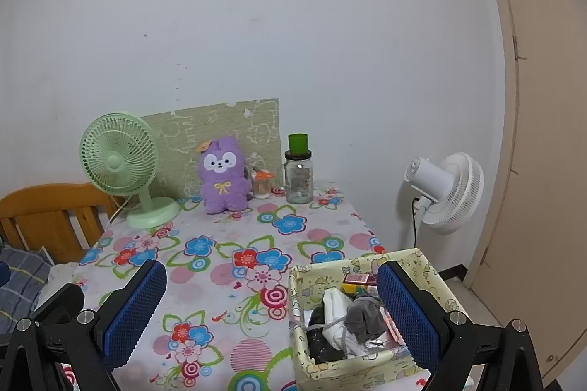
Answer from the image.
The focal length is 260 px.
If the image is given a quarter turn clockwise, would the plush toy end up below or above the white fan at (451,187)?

above

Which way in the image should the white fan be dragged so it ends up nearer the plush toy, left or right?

left

